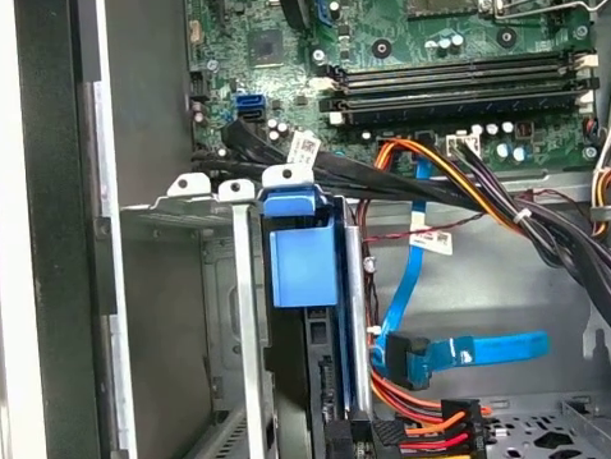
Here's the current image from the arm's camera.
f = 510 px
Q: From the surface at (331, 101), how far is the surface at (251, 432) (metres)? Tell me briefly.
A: The 3D distance between the surface at (331, 101) and the surface at (251, 432) comes to 0.192 m.
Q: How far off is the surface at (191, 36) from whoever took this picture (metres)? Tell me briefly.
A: The depth of the surface at (191, 36) is 0.320 m.
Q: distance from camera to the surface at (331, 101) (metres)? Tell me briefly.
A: In this image, the depth of the surface at (331, 101) is roughly 0.296 m.
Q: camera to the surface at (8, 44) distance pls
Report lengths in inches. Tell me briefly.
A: In this image, the depth of the surface at (8, 44) is roughly 14.2 in.
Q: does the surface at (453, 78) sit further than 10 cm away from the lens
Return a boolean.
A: true
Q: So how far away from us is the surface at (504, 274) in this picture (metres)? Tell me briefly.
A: The surface at (504, 274) is at a depth of 0.315 m.
